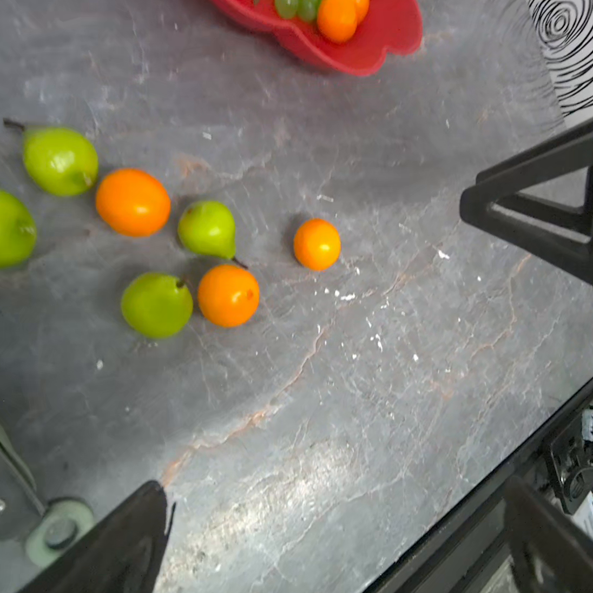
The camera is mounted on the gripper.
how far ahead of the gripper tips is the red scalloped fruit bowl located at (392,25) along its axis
31.3 centimeters
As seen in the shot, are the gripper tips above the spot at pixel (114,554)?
Yes
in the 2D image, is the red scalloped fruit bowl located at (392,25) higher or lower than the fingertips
Higher
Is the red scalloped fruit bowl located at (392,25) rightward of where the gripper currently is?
Yes
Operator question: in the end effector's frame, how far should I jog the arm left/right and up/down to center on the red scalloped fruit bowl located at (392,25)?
Right 4.9 centimeters and up 13.5 centimeters
